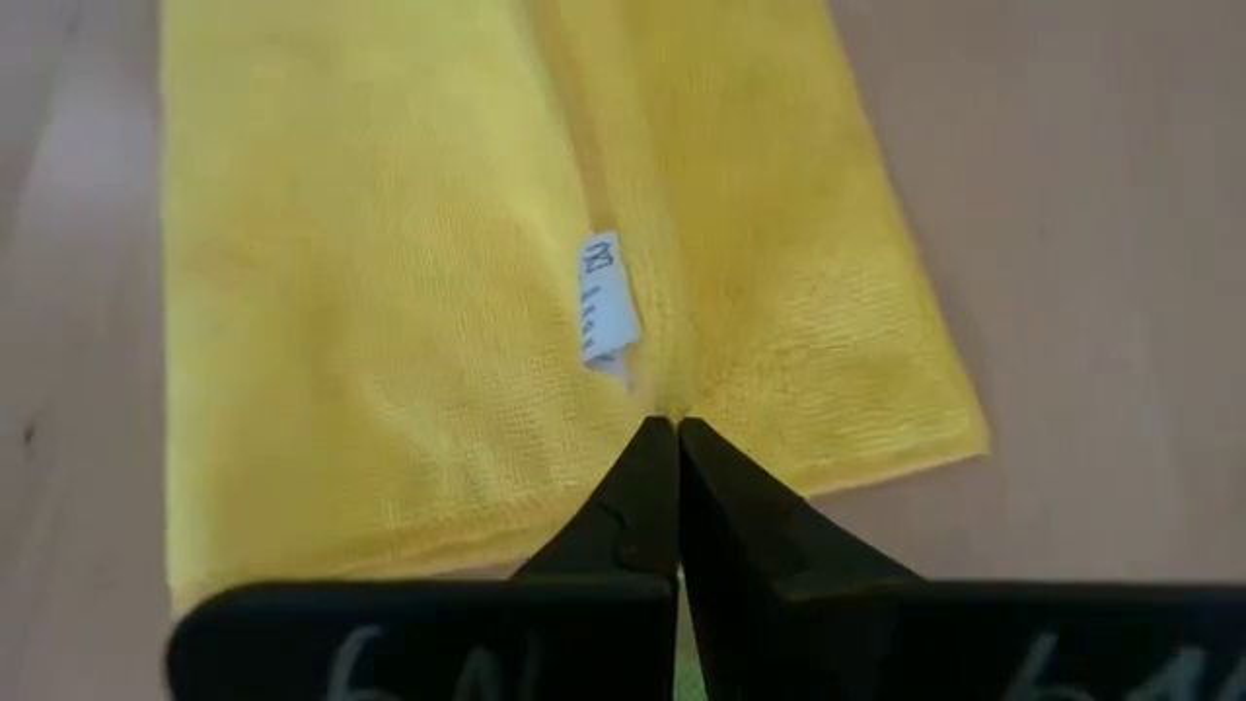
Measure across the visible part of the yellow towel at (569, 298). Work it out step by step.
Physical span ≈ 20.2 cm
Endpoints: (167, 303), (928, 295)
Apparent span = √((928 - 167)² + (303 - 295)²) = 761 px
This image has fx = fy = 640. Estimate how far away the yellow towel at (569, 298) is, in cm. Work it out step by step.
Depth = focal length × physical span / apparent span = 640 × 20.2 / 761 = 17.0 cm
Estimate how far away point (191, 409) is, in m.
0.165
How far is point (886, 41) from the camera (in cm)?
17.7
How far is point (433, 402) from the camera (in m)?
0.158
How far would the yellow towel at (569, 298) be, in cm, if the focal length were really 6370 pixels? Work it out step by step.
Depth = focal length × physical span / apparent span = 6370 × 20.2 / 761 = 169.1 cm
